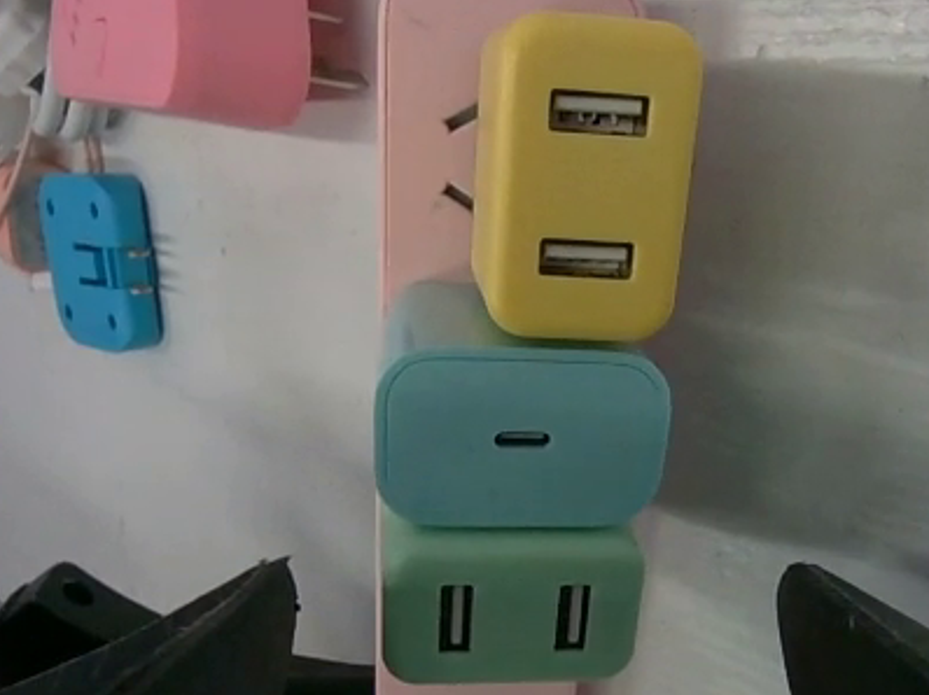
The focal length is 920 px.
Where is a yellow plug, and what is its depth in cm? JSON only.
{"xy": [589, 99], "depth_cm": 11.2}
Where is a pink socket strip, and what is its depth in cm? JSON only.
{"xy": [439, 8], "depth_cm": 14.2}
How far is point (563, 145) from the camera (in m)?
0.114
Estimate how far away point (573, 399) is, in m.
0.127
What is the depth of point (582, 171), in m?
0.115
